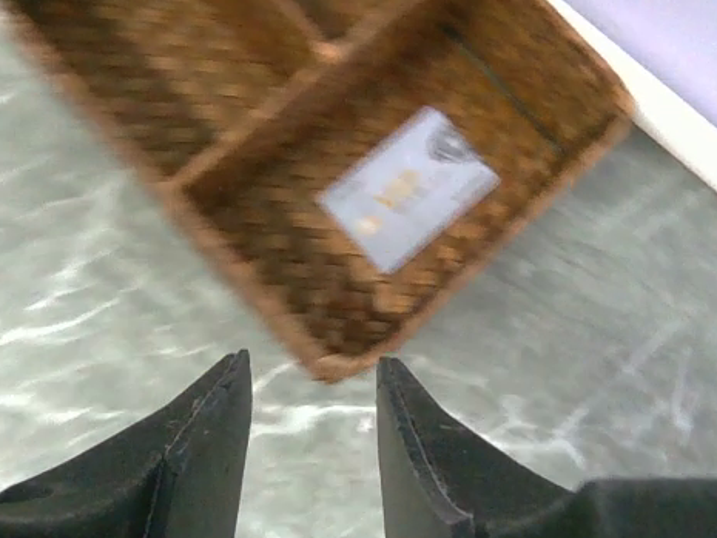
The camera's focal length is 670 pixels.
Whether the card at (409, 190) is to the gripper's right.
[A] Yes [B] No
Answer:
[A]
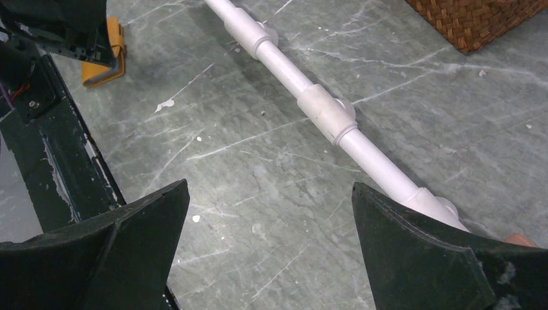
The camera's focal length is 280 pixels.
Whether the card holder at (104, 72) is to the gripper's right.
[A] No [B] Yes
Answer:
[A]
